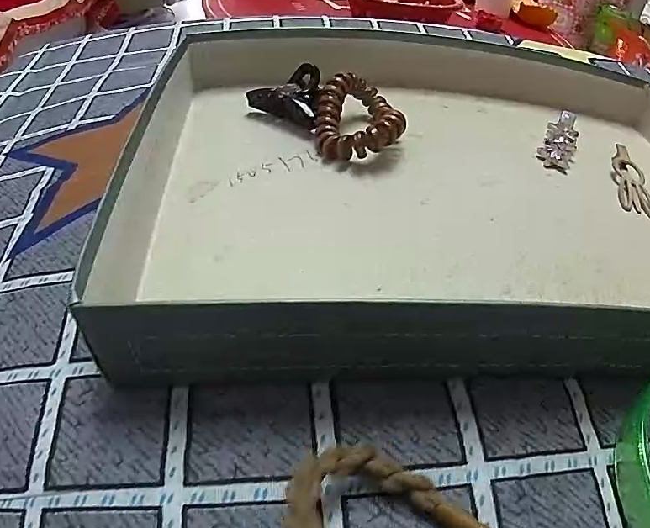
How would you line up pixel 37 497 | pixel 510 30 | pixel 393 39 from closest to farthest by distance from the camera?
pixel 37 497 → pixel 393 39 → pixel 510 30

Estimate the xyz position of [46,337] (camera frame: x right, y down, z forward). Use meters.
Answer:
(-0.090, 0.020, 0.151)

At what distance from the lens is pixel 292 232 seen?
0.184 m

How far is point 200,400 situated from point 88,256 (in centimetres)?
5.0

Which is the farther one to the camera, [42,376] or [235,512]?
[42,376]

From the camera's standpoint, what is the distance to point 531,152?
0.243 m

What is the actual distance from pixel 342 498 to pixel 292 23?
14.83 inches

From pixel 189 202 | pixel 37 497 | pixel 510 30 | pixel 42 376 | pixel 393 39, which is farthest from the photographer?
pixel 510 30

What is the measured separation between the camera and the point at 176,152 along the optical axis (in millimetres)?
229

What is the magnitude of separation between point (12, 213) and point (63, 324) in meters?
0.085

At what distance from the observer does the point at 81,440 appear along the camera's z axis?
0.124m

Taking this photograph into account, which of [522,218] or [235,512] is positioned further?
[522,218]

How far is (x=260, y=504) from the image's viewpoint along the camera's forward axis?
0.374 feet

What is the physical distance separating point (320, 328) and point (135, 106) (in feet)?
0.704

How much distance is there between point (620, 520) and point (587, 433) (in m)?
0.028

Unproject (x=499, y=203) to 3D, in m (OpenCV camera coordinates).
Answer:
(0.070, -0.027, 0.205)

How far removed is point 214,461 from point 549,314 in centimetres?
9.3

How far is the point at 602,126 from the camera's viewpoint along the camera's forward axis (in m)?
0.290

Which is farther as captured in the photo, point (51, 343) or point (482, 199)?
point (482, 199)

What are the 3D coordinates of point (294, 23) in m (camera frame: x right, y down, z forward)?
(-0.022, -0.200, 0.393)

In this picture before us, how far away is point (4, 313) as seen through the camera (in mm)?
159

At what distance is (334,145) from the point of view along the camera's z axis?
8.51 inches

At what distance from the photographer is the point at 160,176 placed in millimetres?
202
